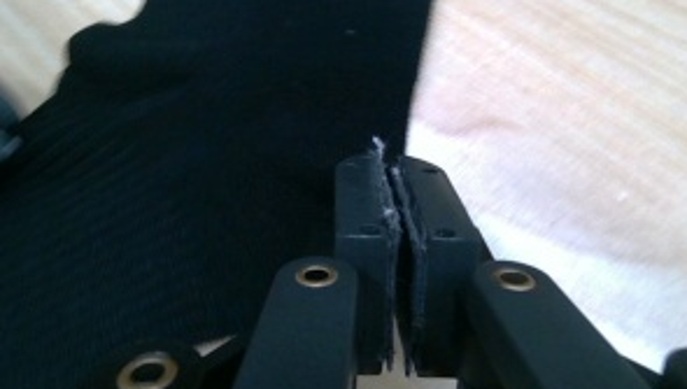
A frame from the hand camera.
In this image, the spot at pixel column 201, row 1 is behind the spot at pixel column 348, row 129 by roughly 2.0 centimeters.
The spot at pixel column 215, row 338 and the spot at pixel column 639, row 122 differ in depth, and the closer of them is the spot at pixel column 215, row 338.
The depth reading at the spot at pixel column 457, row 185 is 11.7 centimeters.
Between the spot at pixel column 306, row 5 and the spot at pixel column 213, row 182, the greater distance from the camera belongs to the spot at pixel column 306, row 5.
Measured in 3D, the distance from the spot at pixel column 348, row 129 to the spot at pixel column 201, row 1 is 6.1 centimeters.
